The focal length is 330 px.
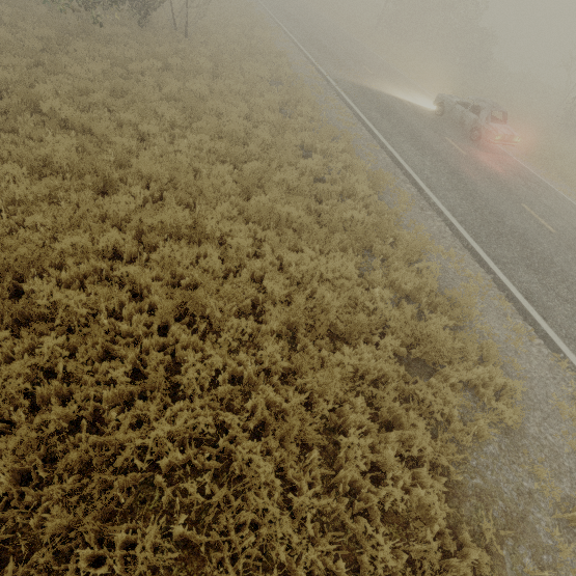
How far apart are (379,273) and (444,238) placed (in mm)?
3132

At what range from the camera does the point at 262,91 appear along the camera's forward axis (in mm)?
13755

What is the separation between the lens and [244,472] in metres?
4.13

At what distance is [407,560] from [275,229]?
6.05 meters

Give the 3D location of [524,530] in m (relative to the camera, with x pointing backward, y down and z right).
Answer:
(-4.56, 3.21, 3.12)

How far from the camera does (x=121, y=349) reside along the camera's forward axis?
460 centimetres

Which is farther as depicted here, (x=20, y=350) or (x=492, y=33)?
(x=492, y=33)

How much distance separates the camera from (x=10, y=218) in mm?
5882

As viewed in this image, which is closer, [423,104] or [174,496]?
[174,496]

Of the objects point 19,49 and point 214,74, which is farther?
point 214,74

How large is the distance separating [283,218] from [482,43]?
33.7 metres

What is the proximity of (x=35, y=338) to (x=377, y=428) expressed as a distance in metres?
4.81

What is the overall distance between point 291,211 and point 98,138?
16.8 ft

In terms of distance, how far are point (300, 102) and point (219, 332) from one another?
11642 mm

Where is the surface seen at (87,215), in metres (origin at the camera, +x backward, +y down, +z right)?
(-6.08, -1.37, -3.77)

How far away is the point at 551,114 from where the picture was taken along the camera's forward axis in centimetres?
2491

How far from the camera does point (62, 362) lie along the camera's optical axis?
4.22 meters

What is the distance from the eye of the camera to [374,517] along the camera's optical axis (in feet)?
13.9

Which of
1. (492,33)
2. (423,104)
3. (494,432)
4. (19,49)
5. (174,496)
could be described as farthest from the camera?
(492,33)

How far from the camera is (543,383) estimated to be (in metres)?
6.47

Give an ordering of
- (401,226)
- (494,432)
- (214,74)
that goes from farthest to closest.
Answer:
(214,74)
(401,226)
(494,432)

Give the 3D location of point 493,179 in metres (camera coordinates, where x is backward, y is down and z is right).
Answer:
(-12.61, -4.07, 7.62)
